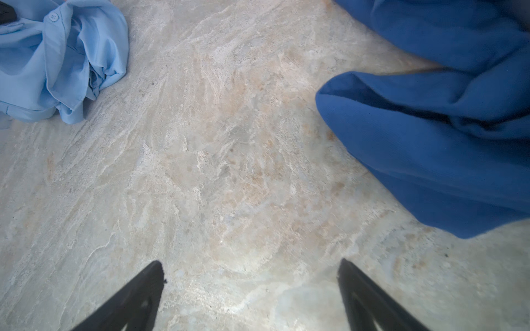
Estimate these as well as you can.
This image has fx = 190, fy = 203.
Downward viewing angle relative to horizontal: 73°
